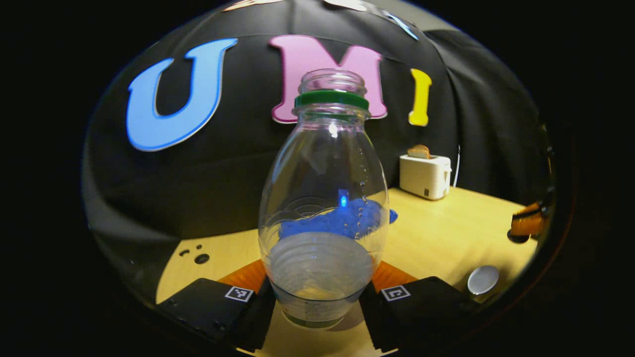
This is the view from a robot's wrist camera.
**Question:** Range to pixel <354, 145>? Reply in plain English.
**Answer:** 7 centimetres, roughly.

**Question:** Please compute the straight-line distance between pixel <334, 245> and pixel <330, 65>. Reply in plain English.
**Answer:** It's about 39 centimetres.

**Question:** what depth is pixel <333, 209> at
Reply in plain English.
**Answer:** About 7 centimetres from the camera.

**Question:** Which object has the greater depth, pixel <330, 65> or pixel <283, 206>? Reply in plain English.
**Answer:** Pixel <330, 65> is farther.

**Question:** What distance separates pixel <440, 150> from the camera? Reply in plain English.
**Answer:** About 55 centimetres.

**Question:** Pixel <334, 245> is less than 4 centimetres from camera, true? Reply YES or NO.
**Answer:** NO

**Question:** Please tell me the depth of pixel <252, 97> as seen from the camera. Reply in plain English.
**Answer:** About 25 centimetres.

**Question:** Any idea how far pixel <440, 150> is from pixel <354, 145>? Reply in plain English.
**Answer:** 74 centimetres or so.

